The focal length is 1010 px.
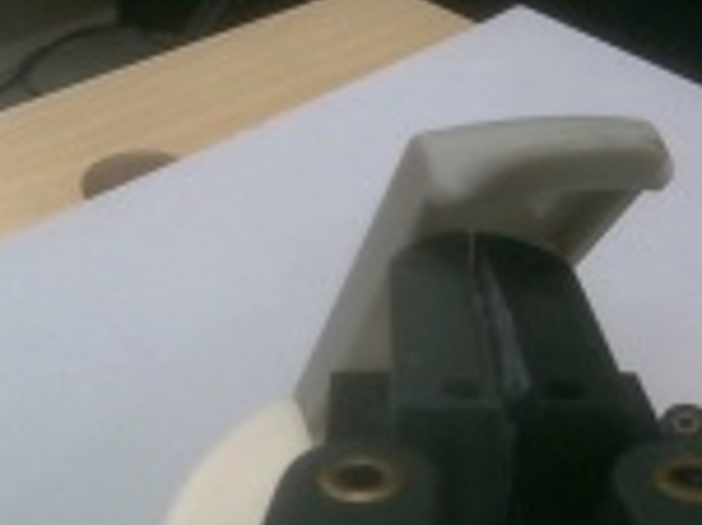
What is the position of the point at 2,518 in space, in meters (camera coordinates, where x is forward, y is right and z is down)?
(0.266, -0.091, 0.067)

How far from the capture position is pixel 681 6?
0.955m

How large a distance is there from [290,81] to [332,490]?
447 millimetres

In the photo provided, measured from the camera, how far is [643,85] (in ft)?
1.638

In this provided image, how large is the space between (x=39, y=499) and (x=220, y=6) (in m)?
1.326

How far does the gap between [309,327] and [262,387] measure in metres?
0.031

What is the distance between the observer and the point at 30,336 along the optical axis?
319 mm

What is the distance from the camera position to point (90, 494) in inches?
10.83

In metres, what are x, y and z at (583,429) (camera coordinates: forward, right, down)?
(0.079, 0.018, 0.013)

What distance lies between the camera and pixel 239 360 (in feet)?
1.053

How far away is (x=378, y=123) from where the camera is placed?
443 millimetres

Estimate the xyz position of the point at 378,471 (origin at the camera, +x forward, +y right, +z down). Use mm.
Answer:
(74, 2, 15)

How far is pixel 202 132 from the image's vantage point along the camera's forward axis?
0.461 metres

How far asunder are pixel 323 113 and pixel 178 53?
111mm

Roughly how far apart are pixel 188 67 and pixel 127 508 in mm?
285

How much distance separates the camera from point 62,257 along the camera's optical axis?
1.149 ft

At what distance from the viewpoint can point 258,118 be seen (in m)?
0.476
